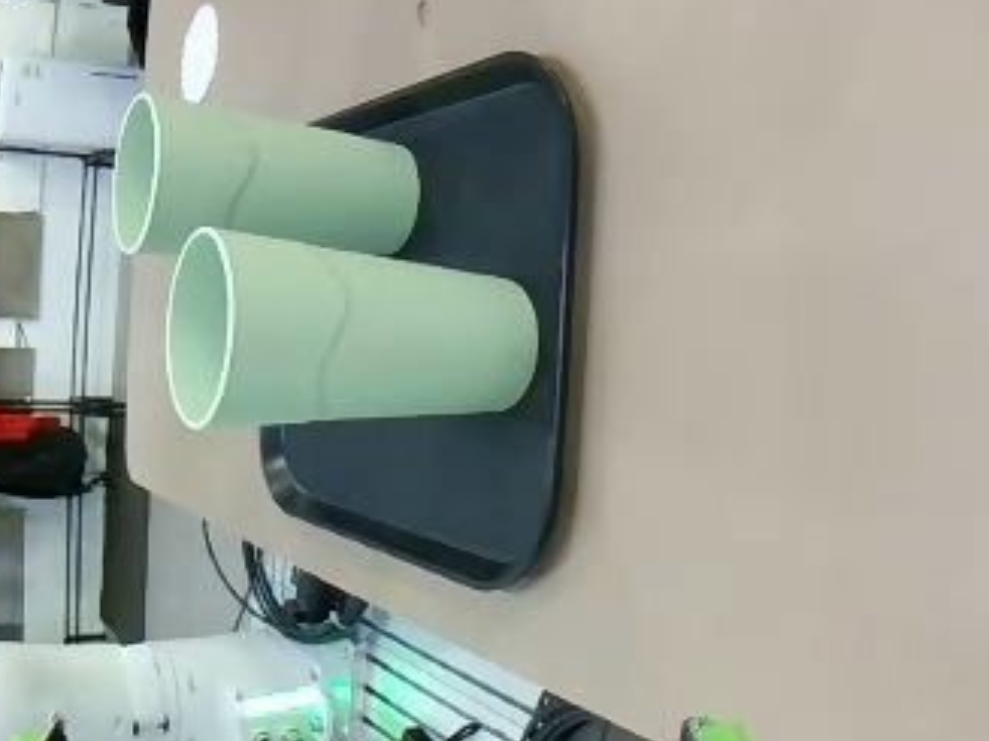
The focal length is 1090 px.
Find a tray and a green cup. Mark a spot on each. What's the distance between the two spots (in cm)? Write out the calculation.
Tray: pixel (449, 494), depth: about 58.3 cm
Green cup: pixel (288, 331), depth: about 44.2 cm
Offset across the image: about 10.6 cm
Depth offset = 58.3 - 44.2 = 14.1 cm
Straight-line distance = sqrt(offset across the image^2 + depth offset^2) = sqrt(10.6^2 + 14.1^2) = 17.6 cm
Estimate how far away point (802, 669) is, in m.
0.367
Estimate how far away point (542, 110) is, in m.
0.505
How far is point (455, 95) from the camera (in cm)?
56.5
